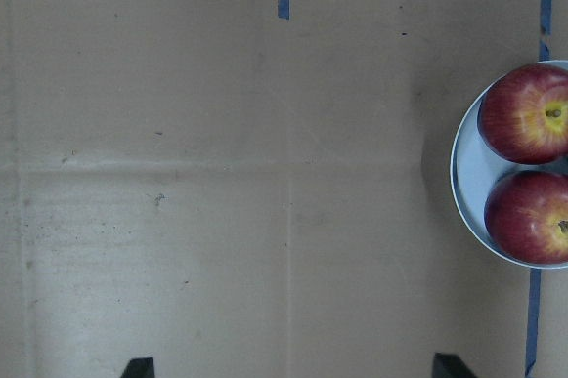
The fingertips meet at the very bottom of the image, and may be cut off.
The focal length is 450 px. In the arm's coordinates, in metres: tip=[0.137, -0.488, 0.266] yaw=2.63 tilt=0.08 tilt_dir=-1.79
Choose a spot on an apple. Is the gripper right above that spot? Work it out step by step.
Apple: at (523, 110)
Spot straight below the gripper: (277, 259)
Offset right in the picture ≈ 0.186 m
Offset up in the picture ≈ 0.123 m
Picture right, in the arm's axes = (cos(yaw), sin(yaw)) = (cos(2.63), sin(2.63)) = (-0.872, 0.490)
Picture up, in the arm's axes = (-sin(yaw), cos(yaw)) = (-0.490, -0.872)
Move = offset right × picture right + offset up × picture up = 0.186 × (-0.872, 0.490) + 0.123 × (-0.490, -0.872) = (-0.222, -0.016) m
New position = tip + move = (0.137, -0.488) + (-0.222, -0.016) = (-0.085, -0.504) m
Distance to move = √((-0.222)² + (-0.016)²) = 0.223 m
Lined up (within 0.02 m)? 0.223 ≥ 0.02, so no
